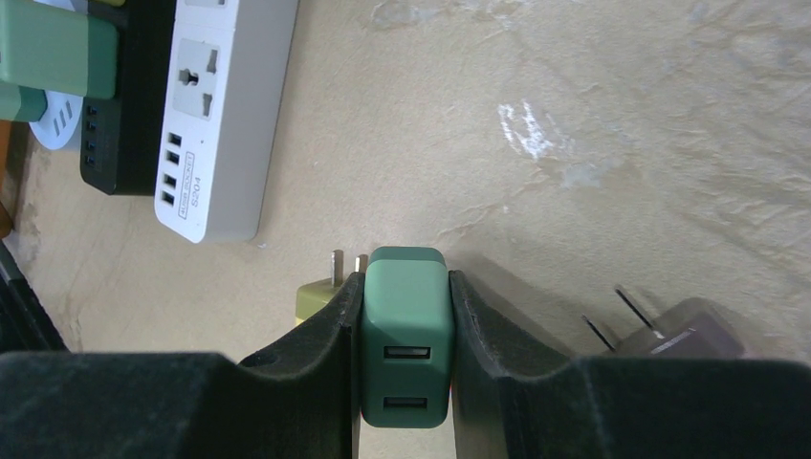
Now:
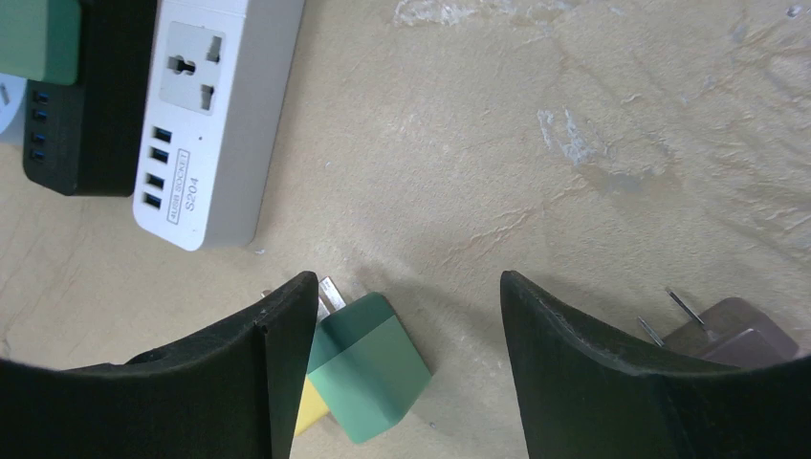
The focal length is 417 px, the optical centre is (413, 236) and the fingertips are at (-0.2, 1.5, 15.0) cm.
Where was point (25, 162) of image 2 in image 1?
[81, 166]
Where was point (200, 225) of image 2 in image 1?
[202, 219]
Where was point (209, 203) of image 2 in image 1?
[209, 199]
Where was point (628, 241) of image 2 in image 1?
[588, 237]
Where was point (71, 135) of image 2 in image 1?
[111, 142]
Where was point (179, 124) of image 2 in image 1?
[186, 130]
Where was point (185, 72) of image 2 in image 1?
[191, 83]
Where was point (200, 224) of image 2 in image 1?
[202, 218]
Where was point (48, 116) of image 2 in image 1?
[96, 126]
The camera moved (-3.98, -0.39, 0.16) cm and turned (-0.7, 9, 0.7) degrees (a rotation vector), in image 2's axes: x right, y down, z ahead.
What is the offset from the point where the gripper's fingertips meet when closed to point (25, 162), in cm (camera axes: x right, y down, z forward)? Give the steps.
Match in image 1: (81, 166)
Lens distortion: small
Without the rotation = (81, 166) rotated by (0.7, -9, -0.7) degrees = (-45, 154)
Shift in x = -45 − 25 = -70 px
Pixels from centre = -45 − 413 = -458 px
Depth = (focal length × move right − pixels from centre × move ahead) / shift = (417 × (-3.98) − (-458) × 0.16) / (-70) = (-1659.66 − (-73.28)) / (-70) = -1586.38 / (-70) = 22.7 cm
Right of the camera ≈ -21.5 cm
Down from the camera ≈ -4.1 cm
Offset = (right, down, depth) − fingertips = (-21.5, -4.1, 22.7) − (-0.2, 1.5, 15.0) = (-21.3, -5.6, 7.7) cm
Between the fingers? no
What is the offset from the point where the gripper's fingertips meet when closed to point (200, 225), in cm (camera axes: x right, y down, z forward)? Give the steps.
Match in image 1: (202, 219)
Lens distortion: small
Without the rotation = (202, 219) rotated by (0.7, -9, -0.7) degrees = (111, 215)
Shift in x = 111 − 200 = -89 px
Pixels from centre = 111 − 413 = -302 px
Depth = (focal length × move right − pixels from centre × move ahead) / shift = (417 × (-3.98) − (-302) × 0.16) / (-89) = (-1659.66 − (-48.32)) / (-89) = -1611.34 / (-89) = 18.1 cm
Right of the camera = (x − centre x) × depth / focal length = (200 − 413) × 18.1 / 417 = -9.2 cm
Down from the camera = (y − centre y) × depth / focal length = (225 − 236) × 18.1 / 417 = -0.5 cm
Offset = (right, down, depth) − fingertips = (-9.2, -0.5, 18.1) − (-0.2, 1.5, 15.0) = (-9.0, -2.0, 3.1) cm
Between the fingers? no
